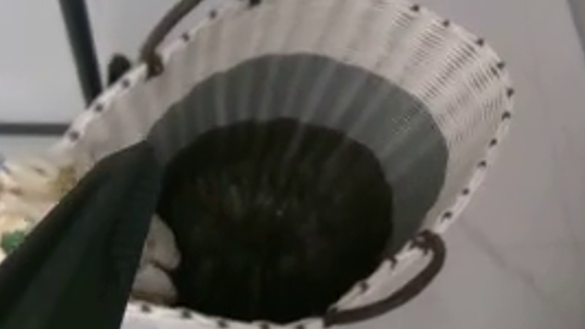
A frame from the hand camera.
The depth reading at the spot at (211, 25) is 0.72 m.
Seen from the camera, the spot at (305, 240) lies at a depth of 1.12 m.
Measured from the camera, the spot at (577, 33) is 1.41 m away.
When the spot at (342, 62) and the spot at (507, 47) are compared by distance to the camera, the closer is the spot at (342, 62).
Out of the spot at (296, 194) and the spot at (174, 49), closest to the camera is the spot at (174, 49).
